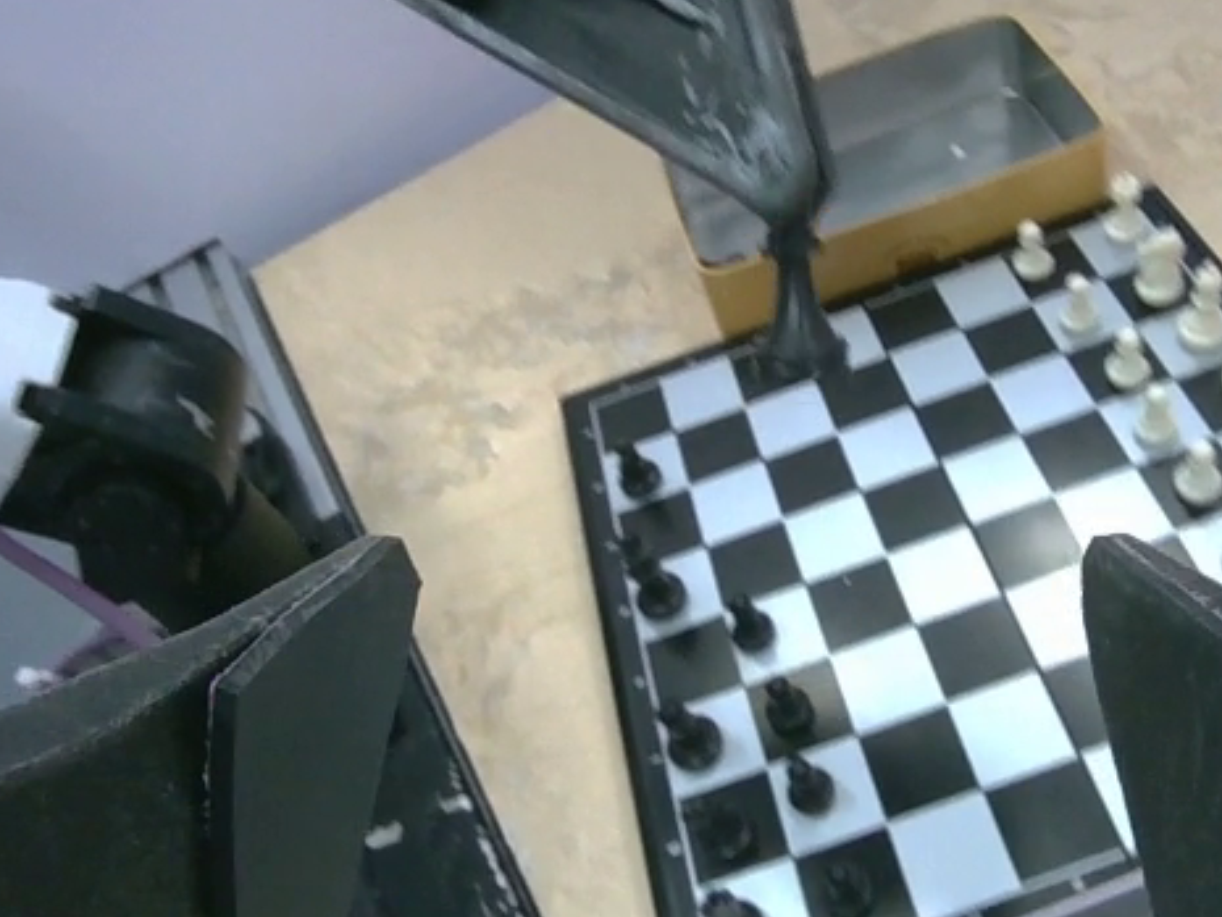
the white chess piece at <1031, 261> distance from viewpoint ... 0.49 m
